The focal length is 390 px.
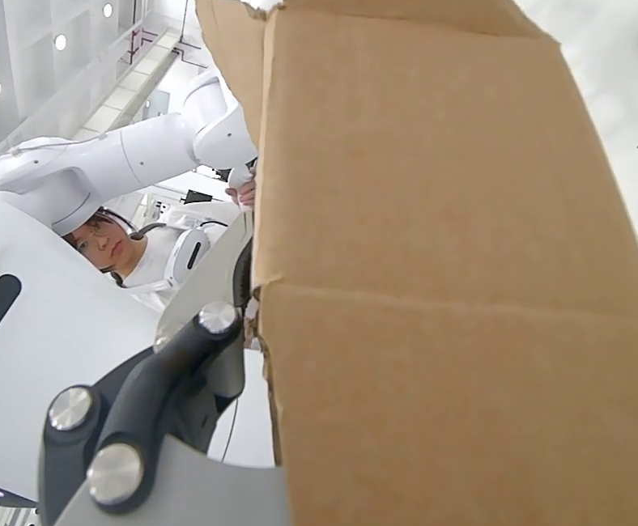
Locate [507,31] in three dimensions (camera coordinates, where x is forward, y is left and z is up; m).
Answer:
(0.091, -0.047, 0.057)

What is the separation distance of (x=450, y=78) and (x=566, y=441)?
0.228 ft

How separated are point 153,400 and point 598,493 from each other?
7.0 centimetres

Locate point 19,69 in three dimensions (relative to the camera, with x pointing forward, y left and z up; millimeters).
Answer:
(4191, 3852, 2440)

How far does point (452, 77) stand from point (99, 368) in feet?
1.33

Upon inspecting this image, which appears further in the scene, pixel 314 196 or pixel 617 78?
pixel 617 78

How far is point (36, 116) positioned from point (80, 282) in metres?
5.87

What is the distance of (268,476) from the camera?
0.194 ft

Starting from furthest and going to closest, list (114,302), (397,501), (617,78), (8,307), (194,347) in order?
(114,302), (8,307), (617,78), (194,347), (397,501)

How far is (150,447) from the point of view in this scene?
0.06m

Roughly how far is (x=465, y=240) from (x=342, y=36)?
0.06 metres

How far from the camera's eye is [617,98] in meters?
0.28

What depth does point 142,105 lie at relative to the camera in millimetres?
5684

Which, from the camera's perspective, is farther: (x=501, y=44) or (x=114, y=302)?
(x=114, y=302)

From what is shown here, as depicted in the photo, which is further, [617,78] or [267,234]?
[617,78]

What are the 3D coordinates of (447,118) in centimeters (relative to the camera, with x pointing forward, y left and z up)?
(7.7, -2.6, 2.9)

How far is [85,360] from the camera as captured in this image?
1.190ft

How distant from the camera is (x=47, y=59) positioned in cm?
453.8

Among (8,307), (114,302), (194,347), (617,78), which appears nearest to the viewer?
(194,347)

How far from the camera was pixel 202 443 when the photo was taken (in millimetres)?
81

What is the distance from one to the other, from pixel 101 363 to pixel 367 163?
395 mm

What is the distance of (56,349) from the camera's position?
34.4 cm

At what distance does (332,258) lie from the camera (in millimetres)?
63
